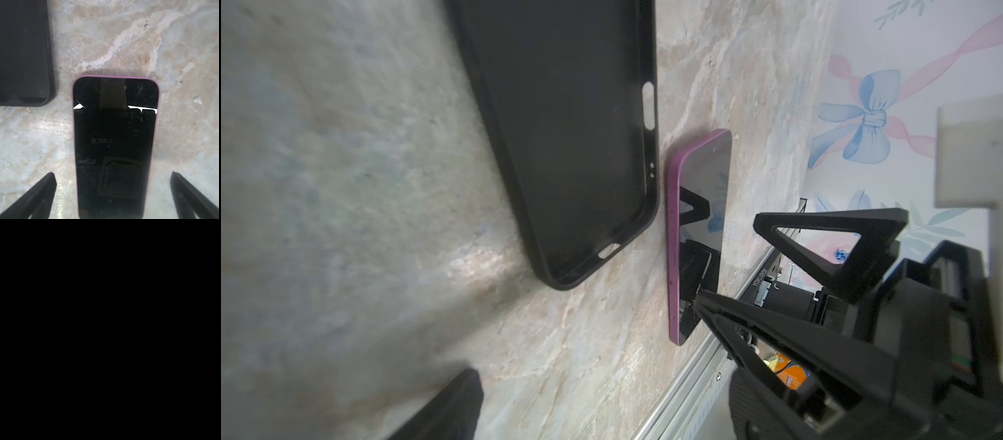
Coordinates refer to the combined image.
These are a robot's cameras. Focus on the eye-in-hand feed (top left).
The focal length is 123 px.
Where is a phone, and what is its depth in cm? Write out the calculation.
Position in the image: (116, 132)
Edge pixels: (74, 147), (152, 147)
Span in pixels = 152 - 74 = 78 px
Real span: about 7.1 cm
Depth = focal length * real span / span in pixels = 123 * 7.1 / 78 = 11.2 cm
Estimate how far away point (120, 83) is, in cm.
9.7
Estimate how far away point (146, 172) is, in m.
0.118
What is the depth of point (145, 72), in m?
0.105
